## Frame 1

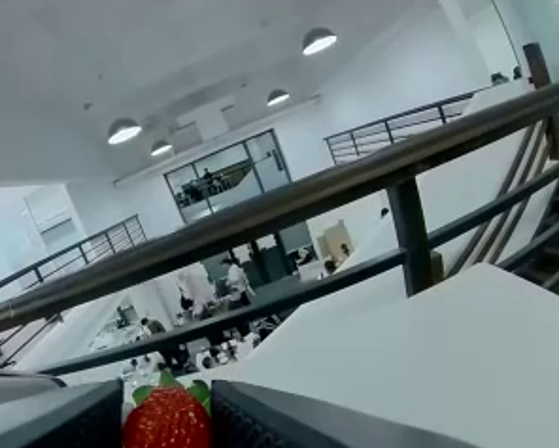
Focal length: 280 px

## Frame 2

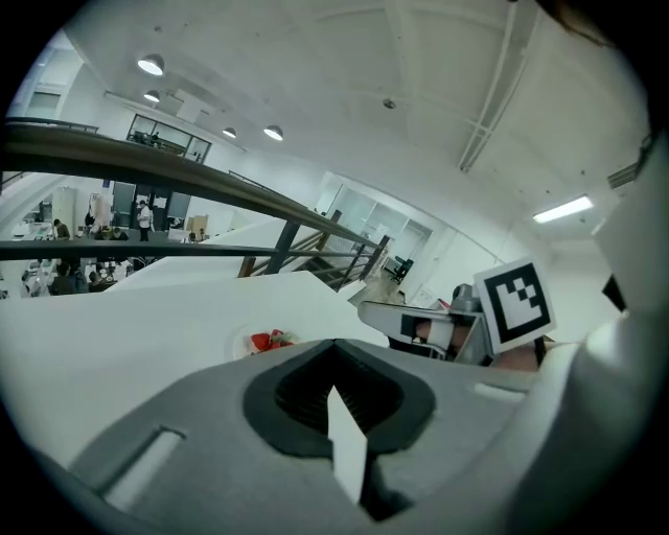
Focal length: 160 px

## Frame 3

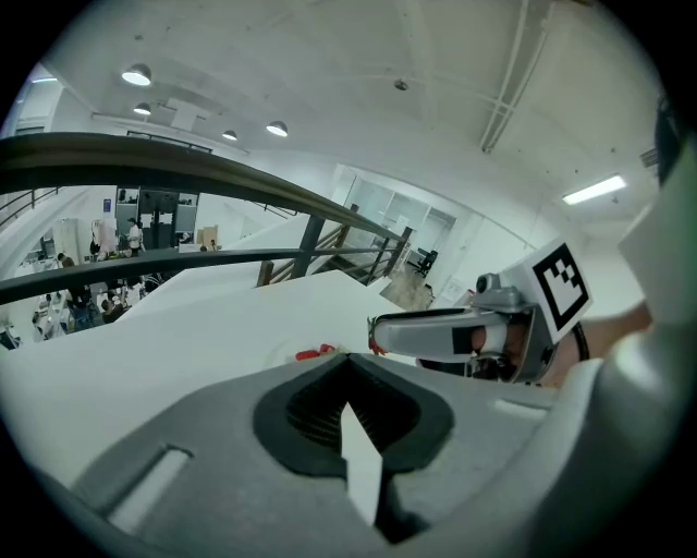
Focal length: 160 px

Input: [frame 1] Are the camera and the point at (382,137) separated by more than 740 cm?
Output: No
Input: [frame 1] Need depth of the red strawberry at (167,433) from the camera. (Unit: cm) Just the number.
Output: 7
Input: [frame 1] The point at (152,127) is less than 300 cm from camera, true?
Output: No
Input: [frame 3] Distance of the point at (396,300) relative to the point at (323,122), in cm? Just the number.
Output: 464
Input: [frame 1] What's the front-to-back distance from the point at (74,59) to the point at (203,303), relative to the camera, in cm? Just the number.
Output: 370
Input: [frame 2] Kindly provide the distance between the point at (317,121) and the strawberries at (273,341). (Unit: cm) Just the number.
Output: 535
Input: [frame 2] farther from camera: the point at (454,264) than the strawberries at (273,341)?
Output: Yes
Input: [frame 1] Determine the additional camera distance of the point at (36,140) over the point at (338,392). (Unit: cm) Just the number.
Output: 282
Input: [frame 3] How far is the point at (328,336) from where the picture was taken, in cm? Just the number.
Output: 32
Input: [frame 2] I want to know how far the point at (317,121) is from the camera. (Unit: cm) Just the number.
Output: 357
